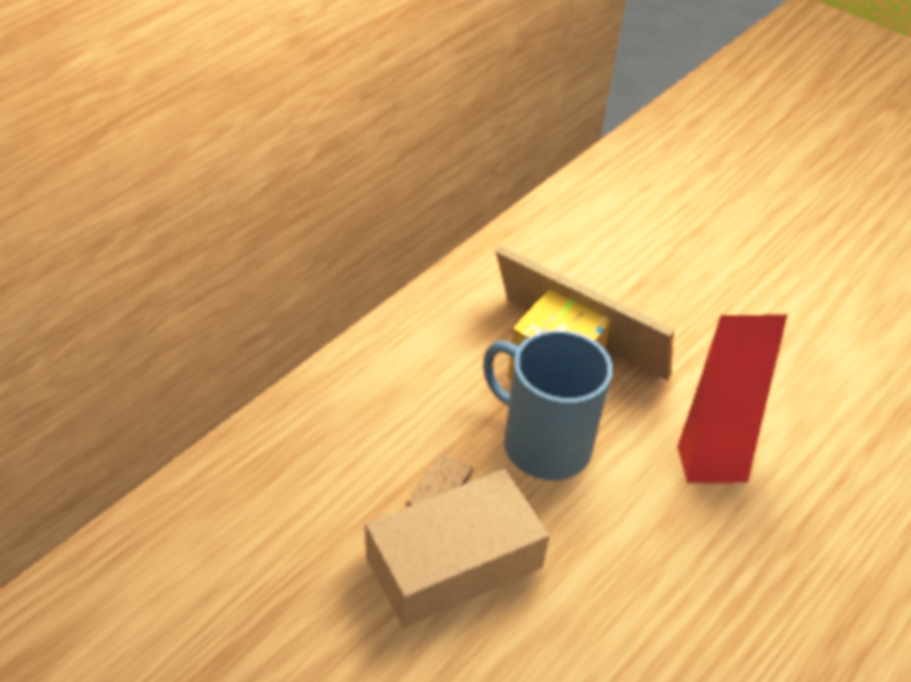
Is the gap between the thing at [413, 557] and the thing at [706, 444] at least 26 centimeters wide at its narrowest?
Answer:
No
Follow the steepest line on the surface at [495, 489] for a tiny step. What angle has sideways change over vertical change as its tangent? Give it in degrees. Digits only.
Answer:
90
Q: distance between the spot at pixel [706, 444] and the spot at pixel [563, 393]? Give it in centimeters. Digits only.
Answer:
13
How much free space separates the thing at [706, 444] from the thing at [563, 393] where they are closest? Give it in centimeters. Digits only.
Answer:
7
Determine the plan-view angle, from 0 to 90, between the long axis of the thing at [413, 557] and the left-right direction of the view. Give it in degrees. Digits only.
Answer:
28
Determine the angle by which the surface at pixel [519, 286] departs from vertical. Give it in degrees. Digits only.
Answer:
21
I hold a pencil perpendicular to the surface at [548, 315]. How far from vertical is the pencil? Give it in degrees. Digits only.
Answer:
0
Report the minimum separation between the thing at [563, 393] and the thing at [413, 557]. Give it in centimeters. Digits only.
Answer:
4
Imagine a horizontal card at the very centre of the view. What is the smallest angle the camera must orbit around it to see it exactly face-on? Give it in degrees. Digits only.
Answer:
43
